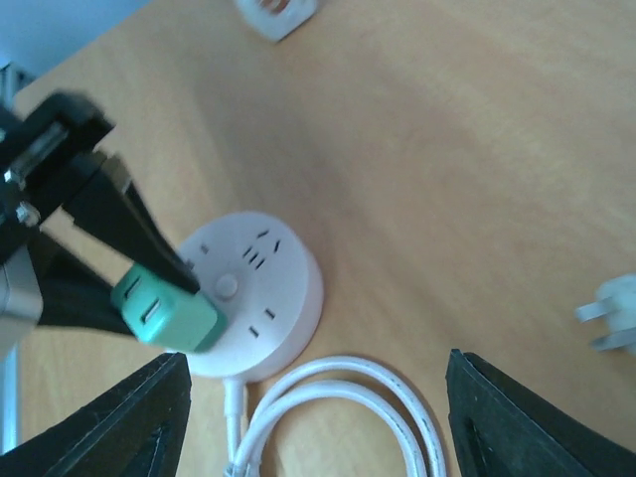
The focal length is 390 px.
Q1. please estimate depth for the plug at [164, 318]
Report lengths in mm.
A1. 178 millimeters

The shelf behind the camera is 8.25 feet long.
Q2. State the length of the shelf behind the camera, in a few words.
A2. 8.25 feet

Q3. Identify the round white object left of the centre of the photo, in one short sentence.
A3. It is a round power strip with socket slots.

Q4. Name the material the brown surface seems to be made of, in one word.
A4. Wood

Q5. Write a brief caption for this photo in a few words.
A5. Robot gripper holding a teal cube at an outlet

Q6. distance from camera to the spot at pixel [257, 28] in mm?
A6. 367 millimeters

Q7. Estimate, in the real 3D scene, the distance from the spot at pixel [257, 28] to the plug at [164, 318]. Report lengths in mm.
A7. 301 millimeters

